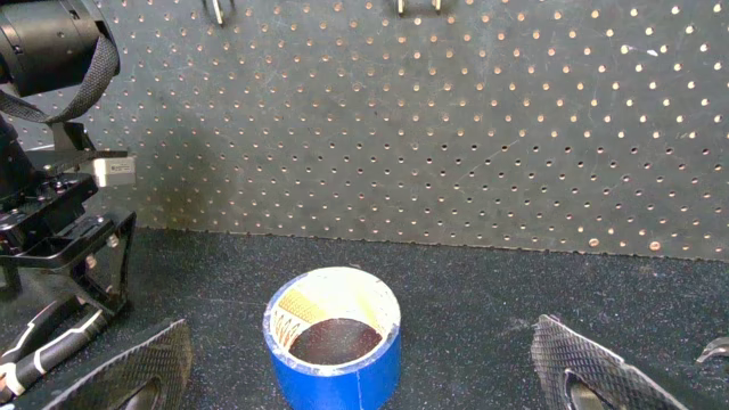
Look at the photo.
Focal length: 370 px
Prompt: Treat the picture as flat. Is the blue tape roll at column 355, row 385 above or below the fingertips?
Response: Below.

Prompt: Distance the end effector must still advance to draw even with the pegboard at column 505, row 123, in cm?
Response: Roughly 23.7 centimeters.

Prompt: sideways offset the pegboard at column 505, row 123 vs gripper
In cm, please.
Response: Right: 11.5 centimeters.

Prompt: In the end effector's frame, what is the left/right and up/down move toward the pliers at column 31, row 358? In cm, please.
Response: Left: 24.5 centimeters; down: 15.1 centimeters.

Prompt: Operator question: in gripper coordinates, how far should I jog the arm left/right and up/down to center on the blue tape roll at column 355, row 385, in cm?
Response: Left: 0.5 centimeters; down: 11.8 centimeters.

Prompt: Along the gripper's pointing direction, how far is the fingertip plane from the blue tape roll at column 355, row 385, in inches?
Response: Roughly 2.7 inches.

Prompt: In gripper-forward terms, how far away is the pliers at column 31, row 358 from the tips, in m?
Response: Roughly 0.109 meters.

